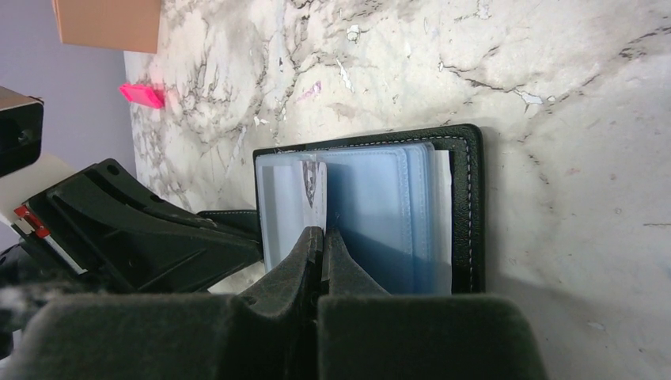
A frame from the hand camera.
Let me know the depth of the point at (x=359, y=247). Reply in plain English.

That's 14.4cm.

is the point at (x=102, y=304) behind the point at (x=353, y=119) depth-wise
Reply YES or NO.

NO

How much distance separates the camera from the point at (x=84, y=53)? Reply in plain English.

Close to 56.1cm.

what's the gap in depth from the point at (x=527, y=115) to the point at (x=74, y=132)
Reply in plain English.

The point at (x=74, y=132) is farther by 47.7cm.

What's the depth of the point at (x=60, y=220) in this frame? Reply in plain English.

19.5cm.

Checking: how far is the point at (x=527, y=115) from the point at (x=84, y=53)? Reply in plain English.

Roughly 69.4cm in a straight line.

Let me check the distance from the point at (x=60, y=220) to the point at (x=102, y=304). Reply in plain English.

Straight line: 21.1cm.

